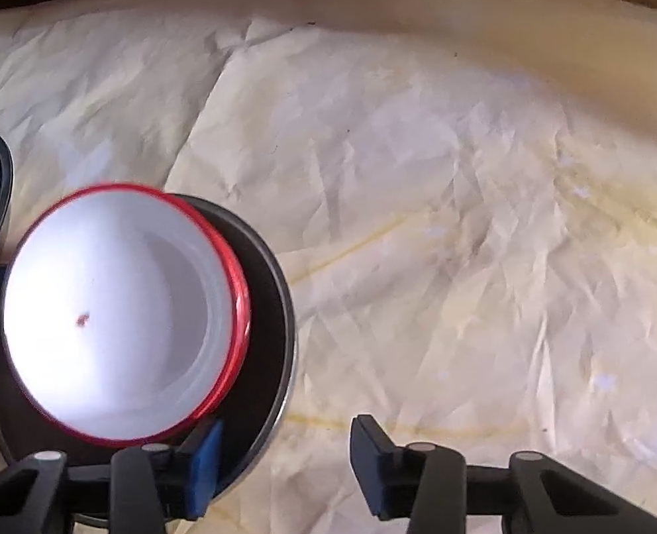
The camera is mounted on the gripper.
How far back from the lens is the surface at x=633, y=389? 6.8 inches
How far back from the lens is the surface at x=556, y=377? 7.1 inches
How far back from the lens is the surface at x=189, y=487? 3.2 inches
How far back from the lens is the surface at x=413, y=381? 7.3 inches
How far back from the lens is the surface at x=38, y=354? 5.7 inches
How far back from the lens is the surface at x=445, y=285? 8.0 inches
